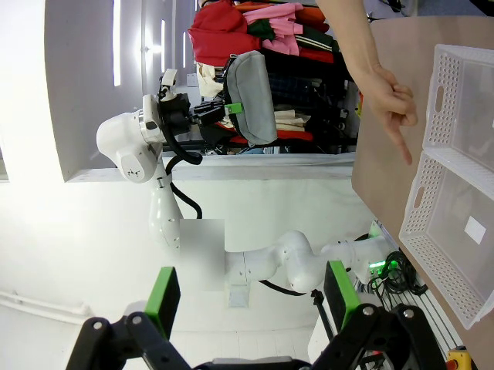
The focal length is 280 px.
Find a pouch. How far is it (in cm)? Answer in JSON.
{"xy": [255, 97], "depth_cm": 59.0}
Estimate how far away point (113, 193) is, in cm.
187.5
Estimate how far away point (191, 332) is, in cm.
260.6
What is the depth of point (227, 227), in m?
2.012
